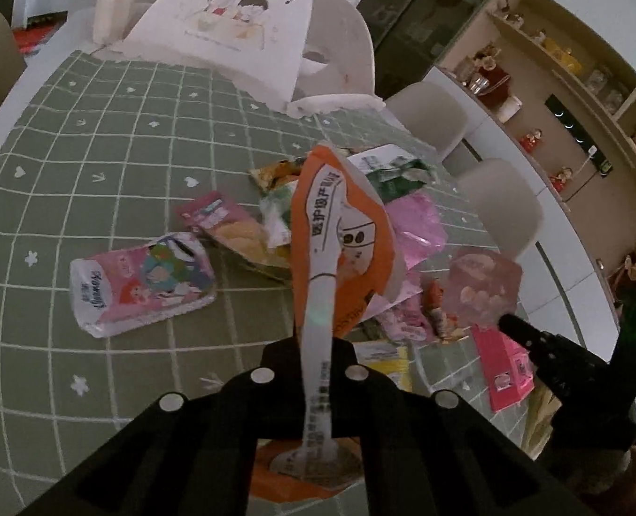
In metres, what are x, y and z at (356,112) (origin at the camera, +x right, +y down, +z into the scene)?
(0.087, -0.319, 0.576)

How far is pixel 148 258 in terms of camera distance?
0.20m

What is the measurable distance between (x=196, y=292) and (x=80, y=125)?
253 millimetres

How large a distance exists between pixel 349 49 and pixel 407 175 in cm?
57.2

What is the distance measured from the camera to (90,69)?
10.40 inches

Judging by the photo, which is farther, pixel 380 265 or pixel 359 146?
pixel 359 146

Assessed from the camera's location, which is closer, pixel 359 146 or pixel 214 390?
pixel 214 390

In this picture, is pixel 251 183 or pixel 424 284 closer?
pixel 251 183

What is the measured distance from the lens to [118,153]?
23.3cm

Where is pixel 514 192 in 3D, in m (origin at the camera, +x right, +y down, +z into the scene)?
(0.744, -0.241, 0.888)

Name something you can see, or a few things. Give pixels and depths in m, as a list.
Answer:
- pink tissue pack [143, 281]: 0.186 m

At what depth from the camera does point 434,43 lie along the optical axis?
1.11 meters

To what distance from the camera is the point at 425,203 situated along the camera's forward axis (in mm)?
274

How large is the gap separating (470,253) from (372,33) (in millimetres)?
1809

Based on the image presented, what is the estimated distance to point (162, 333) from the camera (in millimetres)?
182

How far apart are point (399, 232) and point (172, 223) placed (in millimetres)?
200

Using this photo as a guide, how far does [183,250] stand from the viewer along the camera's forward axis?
21.1 cm

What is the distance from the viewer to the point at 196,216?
0.23m
